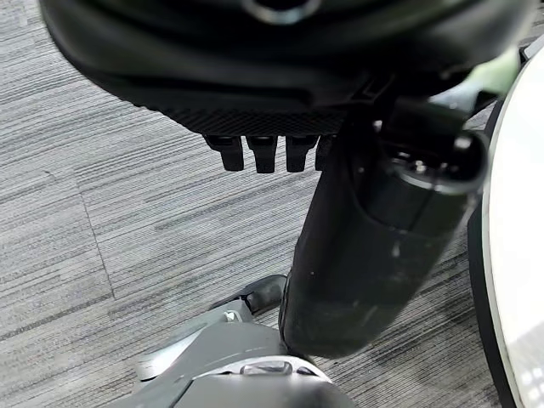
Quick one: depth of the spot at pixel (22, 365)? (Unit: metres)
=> Depth: 0.508 metres.
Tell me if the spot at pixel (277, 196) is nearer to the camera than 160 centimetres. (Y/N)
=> Y.
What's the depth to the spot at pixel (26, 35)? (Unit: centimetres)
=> Estimated at 65.9 centimetres.
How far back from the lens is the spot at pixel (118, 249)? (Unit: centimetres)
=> Maybe 57.1 centimetres.
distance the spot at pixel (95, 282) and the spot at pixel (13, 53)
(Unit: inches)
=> Straight line: 25.2 inches.
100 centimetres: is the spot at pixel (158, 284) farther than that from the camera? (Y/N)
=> N.
